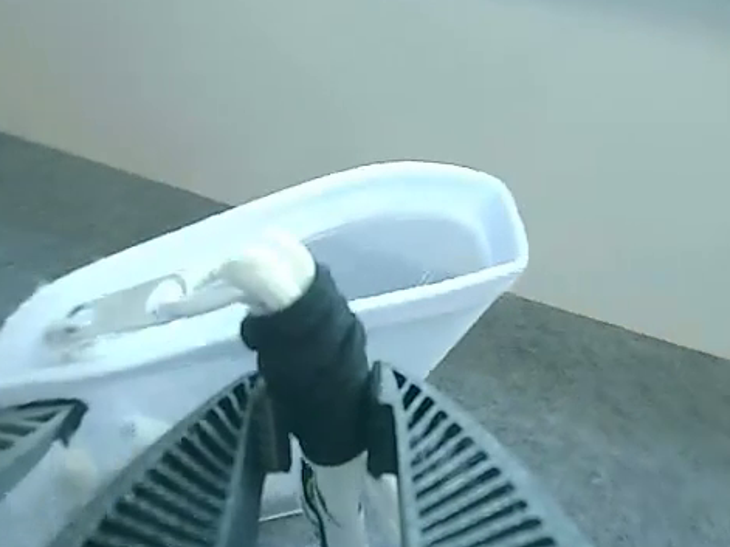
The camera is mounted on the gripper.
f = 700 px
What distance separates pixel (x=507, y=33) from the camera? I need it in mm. 435 mm
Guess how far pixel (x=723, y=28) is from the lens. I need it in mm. 394 mm
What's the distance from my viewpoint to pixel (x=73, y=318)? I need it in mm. 147 mm
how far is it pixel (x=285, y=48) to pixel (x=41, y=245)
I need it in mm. 225 mm
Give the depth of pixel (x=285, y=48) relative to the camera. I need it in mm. 492 mm
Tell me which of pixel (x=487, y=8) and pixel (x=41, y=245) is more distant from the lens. pixel (x=41, y=245)
